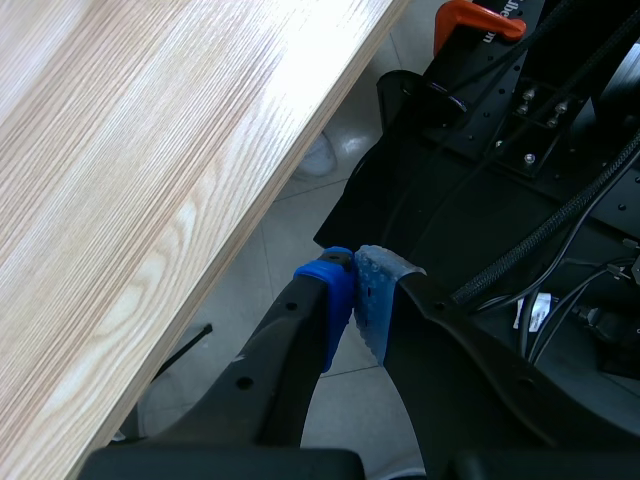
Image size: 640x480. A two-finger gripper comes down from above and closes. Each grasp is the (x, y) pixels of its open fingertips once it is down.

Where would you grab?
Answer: [[413, 120], [430, 76]]

